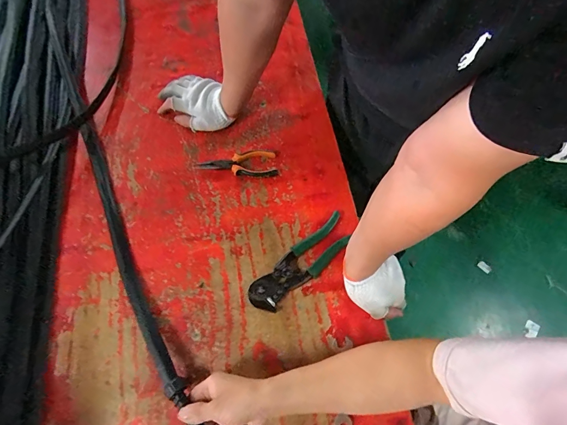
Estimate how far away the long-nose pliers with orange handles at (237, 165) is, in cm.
64.8
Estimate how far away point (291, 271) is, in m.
0.57
